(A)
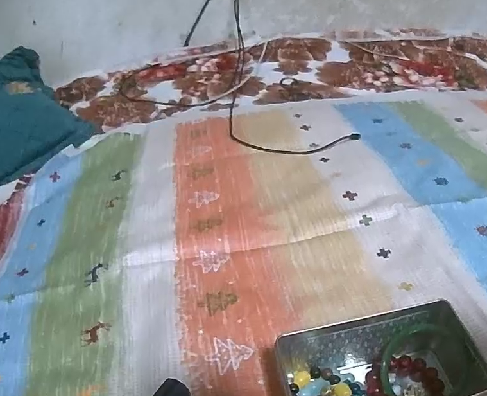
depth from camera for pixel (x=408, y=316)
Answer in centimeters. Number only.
27.3
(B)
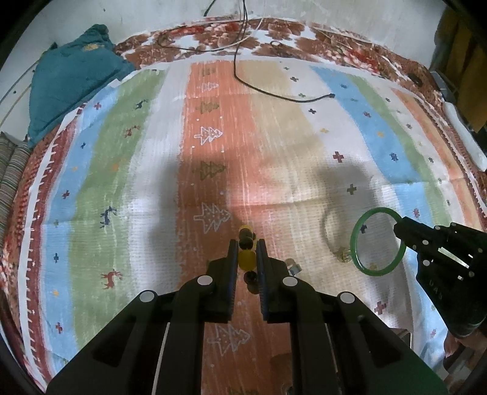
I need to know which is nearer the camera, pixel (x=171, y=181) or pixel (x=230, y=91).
pixel (x=171, y=181)
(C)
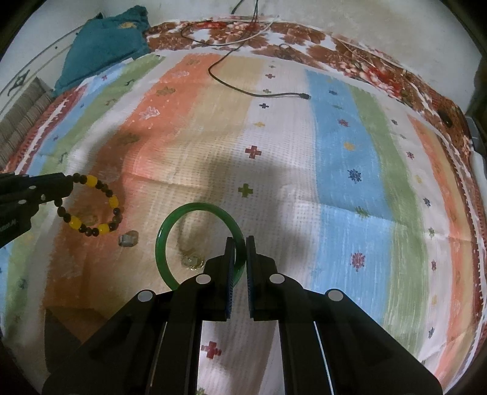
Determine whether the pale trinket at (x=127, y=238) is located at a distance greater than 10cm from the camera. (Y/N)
Y
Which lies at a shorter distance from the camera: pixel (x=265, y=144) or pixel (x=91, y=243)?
pixel (x=91, y=243)
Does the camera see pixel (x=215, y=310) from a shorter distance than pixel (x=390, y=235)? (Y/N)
Y
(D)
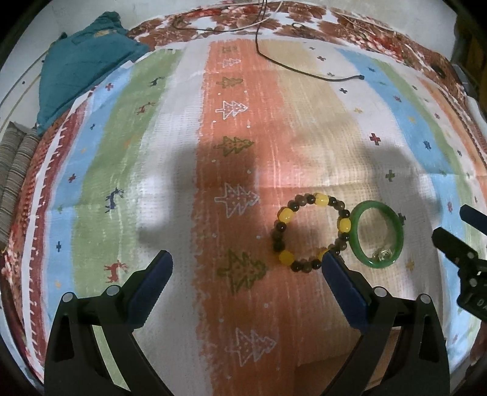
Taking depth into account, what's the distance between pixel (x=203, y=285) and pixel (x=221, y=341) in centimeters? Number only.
5.3
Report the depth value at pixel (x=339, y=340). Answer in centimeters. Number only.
12.3
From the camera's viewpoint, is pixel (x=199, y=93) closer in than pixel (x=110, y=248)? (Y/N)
N
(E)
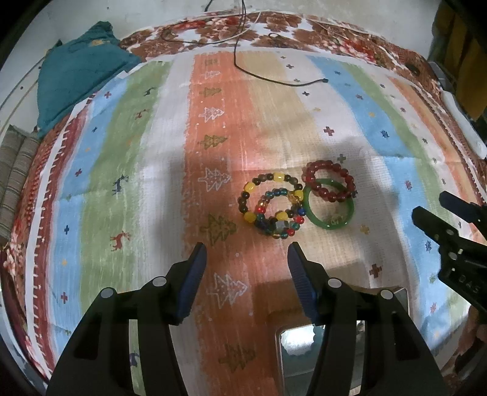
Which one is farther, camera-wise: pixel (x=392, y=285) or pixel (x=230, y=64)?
pixel (x=230, y=64)
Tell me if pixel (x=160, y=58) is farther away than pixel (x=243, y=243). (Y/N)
Y
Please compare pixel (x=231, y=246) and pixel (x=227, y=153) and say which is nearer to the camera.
pixel (x=231, y=246)
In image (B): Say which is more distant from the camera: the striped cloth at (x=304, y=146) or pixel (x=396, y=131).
pixel (x=396, y=131)
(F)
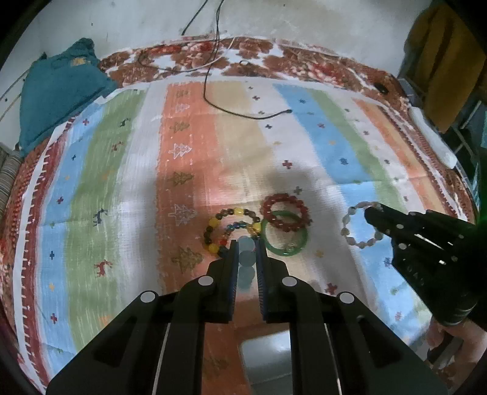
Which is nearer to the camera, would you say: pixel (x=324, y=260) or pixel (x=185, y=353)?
pixel (x=185, y=353)
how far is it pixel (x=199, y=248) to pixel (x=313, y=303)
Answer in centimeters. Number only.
20.1
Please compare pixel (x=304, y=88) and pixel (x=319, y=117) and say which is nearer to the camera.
pixel (x=319, y=117)
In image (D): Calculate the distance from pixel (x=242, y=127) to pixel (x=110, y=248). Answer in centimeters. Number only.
20.6
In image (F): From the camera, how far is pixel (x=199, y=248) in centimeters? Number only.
24.2
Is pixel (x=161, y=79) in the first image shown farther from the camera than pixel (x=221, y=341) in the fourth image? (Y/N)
Y
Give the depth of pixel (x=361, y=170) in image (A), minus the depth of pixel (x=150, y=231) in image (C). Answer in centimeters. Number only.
38.2
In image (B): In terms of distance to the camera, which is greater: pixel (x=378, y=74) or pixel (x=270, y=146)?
pixel (x=378, y=74)
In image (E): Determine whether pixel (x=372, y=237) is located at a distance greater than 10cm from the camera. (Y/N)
Y
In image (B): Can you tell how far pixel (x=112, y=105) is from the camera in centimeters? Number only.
29.8
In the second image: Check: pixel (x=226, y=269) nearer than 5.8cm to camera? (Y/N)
N
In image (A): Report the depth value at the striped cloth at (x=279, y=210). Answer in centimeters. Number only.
50.2
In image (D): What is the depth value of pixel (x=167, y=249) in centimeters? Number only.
15.8
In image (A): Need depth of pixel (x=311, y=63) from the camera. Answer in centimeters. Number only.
97.0
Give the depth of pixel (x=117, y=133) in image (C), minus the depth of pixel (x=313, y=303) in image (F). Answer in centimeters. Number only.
17.9
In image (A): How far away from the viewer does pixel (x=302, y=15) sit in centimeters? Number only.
104.1
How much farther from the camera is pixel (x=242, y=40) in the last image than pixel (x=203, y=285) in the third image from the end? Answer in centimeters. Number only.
43.2
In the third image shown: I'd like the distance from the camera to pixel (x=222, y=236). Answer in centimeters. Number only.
18.4
